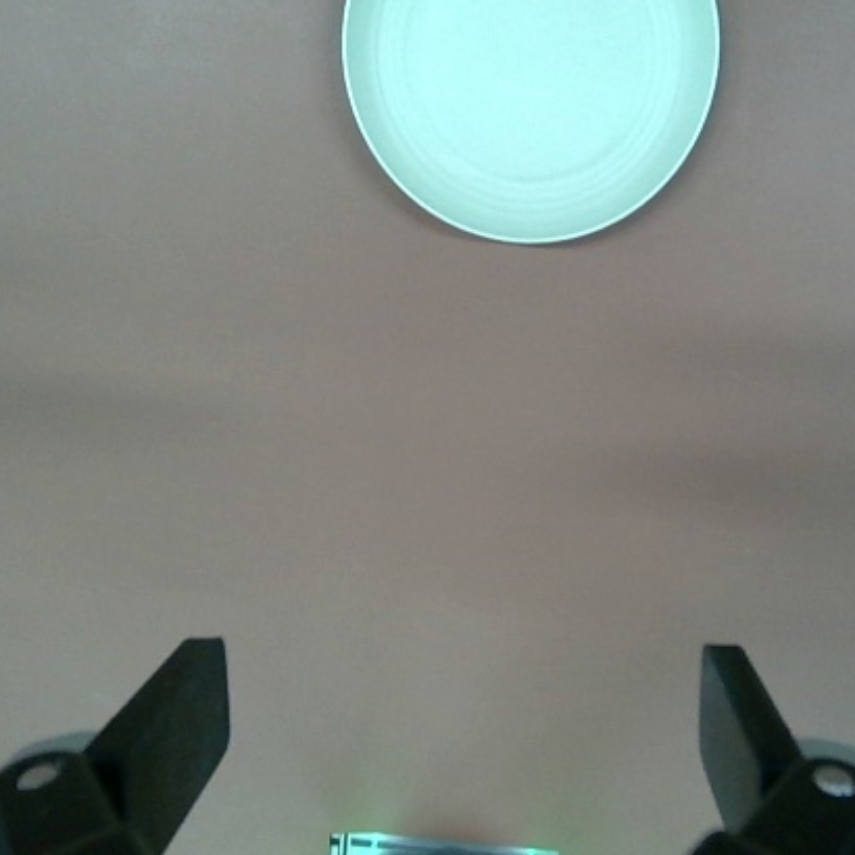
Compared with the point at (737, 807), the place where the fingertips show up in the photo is higher.
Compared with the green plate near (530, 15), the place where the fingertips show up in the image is lower.
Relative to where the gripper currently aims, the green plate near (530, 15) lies 2 cm right and 24 cm up.
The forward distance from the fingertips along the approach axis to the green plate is 36 cm.
